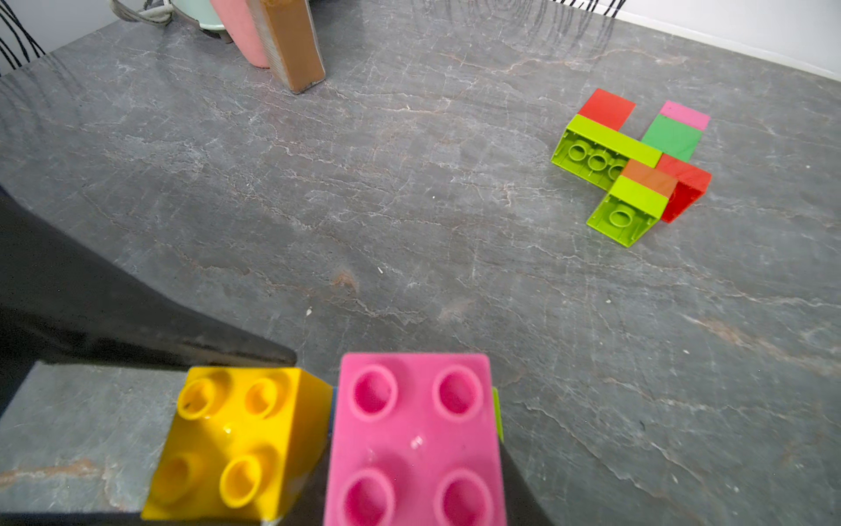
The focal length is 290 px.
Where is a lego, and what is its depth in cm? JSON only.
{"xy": [416, 470], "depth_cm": 5.2}
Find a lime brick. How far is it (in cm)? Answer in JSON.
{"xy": [594, 150], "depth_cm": 22.4}
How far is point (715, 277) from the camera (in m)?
0.196
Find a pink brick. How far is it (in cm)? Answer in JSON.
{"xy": [673, 110], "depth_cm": 22.5}
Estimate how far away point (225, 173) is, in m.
0.250
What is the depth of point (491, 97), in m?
0.288
